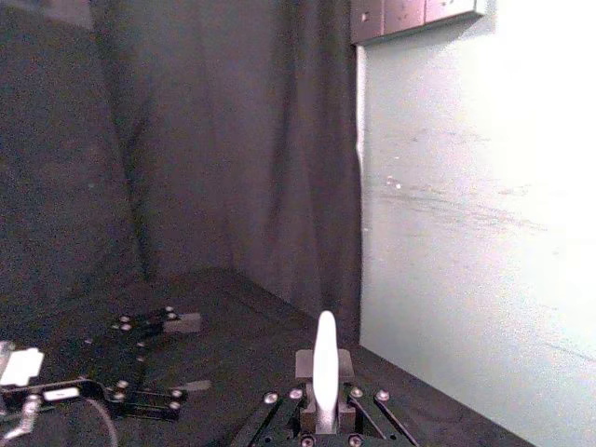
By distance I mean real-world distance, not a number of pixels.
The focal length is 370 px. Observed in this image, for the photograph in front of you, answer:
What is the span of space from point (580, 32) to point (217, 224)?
0.713m

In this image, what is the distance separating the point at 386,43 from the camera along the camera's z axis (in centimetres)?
75.5

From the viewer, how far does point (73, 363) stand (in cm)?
30.3

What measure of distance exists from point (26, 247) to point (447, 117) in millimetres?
800

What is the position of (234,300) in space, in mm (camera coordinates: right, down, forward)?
(-118, 143, 688)

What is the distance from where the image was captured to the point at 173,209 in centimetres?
77.5

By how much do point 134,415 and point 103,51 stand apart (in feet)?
1.995

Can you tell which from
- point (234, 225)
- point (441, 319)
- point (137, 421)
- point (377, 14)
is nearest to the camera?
point (137, 421)

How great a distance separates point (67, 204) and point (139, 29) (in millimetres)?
343

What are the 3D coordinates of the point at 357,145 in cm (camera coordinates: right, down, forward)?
(13.7, -18.0, 83.9)

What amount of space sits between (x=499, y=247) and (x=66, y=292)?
809 millimetres

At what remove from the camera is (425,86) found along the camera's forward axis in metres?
0.706

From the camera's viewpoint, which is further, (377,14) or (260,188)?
(260,188)

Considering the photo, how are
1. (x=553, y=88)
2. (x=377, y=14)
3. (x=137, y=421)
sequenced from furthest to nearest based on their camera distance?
(x=377, y=14), (x=553, y=88), (x=137, y=421)

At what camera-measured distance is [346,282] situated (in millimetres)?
893

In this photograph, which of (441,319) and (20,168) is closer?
(20,168)

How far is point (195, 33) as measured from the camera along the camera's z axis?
0.696 meters

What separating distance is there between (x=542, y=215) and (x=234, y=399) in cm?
54.3

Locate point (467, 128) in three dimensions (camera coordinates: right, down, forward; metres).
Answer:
(0.306, -0.174, 0.658)

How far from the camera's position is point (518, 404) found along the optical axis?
26.42 inches

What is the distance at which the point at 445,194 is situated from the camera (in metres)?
0.713

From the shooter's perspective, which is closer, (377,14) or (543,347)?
(543,347)

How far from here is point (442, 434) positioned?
370mm
